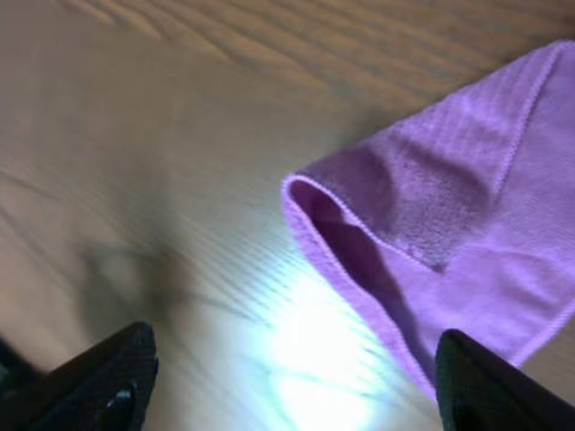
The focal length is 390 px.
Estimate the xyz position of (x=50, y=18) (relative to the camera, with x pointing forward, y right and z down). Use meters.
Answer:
(0.378, -0.230, -0.192)

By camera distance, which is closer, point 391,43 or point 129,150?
point 391,43

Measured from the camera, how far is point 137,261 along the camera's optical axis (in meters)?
0.358

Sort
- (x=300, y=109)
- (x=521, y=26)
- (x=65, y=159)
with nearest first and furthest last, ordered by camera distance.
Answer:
(x=521, y=26)
(x=300, y=109)
(x=65, y=159)

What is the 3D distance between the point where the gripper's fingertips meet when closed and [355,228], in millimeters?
171

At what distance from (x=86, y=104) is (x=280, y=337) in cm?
27.9

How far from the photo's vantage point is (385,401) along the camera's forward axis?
0.878ft

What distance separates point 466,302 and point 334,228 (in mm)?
93

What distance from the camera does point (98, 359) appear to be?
0.073 m

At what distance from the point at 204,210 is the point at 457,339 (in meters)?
0.259

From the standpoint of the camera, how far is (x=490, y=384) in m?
0.070

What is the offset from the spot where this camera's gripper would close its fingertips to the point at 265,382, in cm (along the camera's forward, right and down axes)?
(21.5, -1.9, 9.9)

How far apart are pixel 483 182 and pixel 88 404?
22.2 cm

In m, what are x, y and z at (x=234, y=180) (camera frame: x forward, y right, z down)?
(0.304, -0.041, -0.028)

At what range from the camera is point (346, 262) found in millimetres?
258

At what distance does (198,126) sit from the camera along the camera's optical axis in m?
0.314

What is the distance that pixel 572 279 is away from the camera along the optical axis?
212 mm

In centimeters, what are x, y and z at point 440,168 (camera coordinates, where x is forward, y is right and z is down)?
(22.8, 9.1, -2.8)

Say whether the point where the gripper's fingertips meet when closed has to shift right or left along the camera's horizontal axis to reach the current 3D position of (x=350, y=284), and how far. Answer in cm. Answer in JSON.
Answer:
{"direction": "right", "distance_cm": 3.7}

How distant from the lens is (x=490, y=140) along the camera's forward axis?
222 millimetres

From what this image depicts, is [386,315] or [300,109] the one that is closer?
[386,315]

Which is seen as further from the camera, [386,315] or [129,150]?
[129,150]

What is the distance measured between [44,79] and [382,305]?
38.7 cm

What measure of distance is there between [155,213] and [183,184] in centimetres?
4.2

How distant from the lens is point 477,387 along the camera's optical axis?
74mm

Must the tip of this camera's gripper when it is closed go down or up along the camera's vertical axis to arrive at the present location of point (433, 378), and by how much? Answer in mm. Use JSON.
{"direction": "down", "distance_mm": 71}

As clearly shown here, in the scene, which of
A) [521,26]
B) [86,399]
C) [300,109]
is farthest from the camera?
[300,109]
